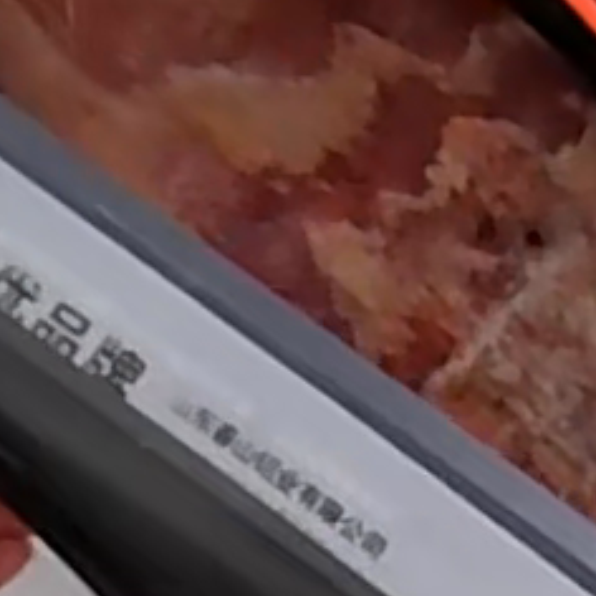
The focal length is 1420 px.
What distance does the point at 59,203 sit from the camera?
28.2 cm

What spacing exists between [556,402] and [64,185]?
0.488 feet

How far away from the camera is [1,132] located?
11.23 inches

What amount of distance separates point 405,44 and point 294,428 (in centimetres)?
14.2

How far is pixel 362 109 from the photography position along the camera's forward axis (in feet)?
1.23

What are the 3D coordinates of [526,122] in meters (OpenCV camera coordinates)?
(0.060, -0.046, 0.377)

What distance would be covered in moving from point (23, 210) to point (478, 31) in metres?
0.15

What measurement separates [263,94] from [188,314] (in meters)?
0.11

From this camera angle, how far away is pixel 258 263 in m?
0.37

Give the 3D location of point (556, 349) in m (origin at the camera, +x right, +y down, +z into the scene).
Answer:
(0.067, 0.013, 0.367)

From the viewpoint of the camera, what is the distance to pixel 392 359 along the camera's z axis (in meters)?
0.36

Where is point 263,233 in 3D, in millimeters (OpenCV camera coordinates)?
(-9, -17, 368)

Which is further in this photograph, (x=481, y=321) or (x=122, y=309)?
(x=481, y=321)

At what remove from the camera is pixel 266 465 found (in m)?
0.27

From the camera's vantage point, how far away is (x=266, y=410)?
10.84 inches

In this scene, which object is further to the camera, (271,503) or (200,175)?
(200,175)

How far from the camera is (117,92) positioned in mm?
373

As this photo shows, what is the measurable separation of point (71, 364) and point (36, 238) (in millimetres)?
26

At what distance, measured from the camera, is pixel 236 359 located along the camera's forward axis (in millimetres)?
276

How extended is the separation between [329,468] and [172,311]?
4.3 centimetres

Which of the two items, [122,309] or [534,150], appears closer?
[122,309]
